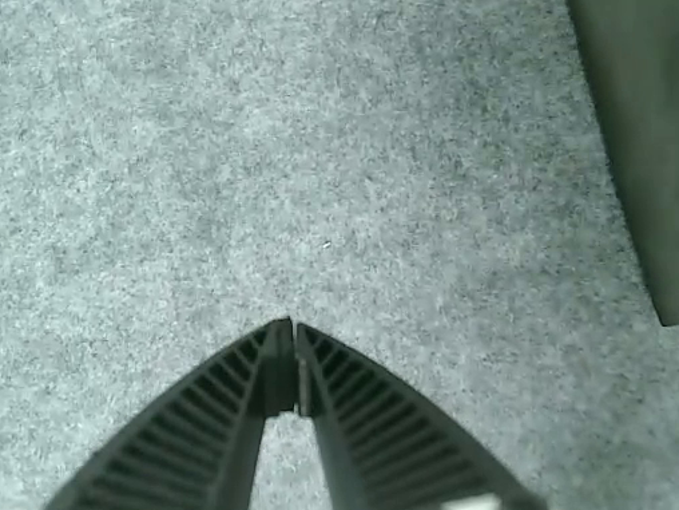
Find the distance between the spot at pixel (455, 2) and the camera.
Looks like 10.0 inches.

What is the true 3D distance from the table located at (174, 110) to the spot at pixel (566, 471)?
It comes to 9.2 inches.

Give me the depth of the spot at pixel (595, 214).
The camera is 10.1 inches from the spot at pixel (595, 214).

How far apart are the spot at pixel (572, 161) and the spot at pixel (406, 189) in real space, point to point?
Straight line: 2.8 inches.

How far is the spot at pixel (150, 167) from where the picture was taken?
Somewhere near 10.7 inches.

Where along the depth axis is the table located at (174, 110), counting from the camera?
Close to 10.6 inches.

Estimate how far from the lens the spot at pixel (566, 471) is.
10.5 inches.

How much distance lies between the spot at pixel (455, 2) and the spot at pixel (595, 214), point to point?
Just about 4.3 inches.

